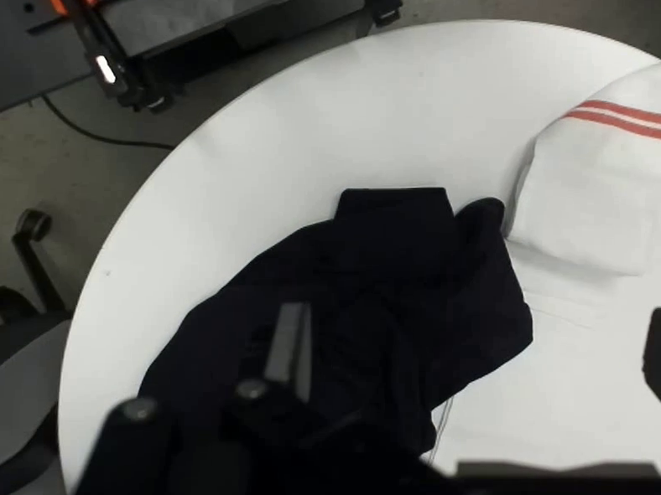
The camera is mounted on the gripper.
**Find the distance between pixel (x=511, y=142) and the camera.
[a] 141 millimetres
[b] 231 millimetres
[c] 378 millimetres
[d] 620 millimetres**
d

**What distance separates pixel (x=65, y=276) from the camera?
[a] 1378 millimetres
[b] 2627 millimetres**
a

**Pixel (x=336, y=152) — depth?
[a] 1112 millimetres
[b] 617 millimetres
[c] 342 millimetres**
b

